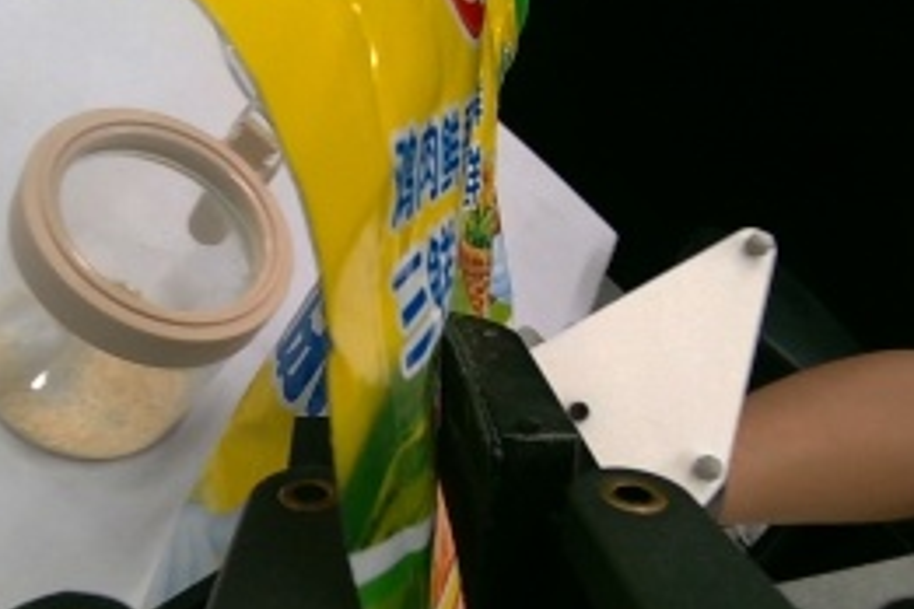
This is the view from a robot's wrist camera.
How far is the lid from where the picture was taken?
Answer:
19.7 cm.
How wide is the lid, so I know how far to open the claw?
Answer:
7.7 cm.
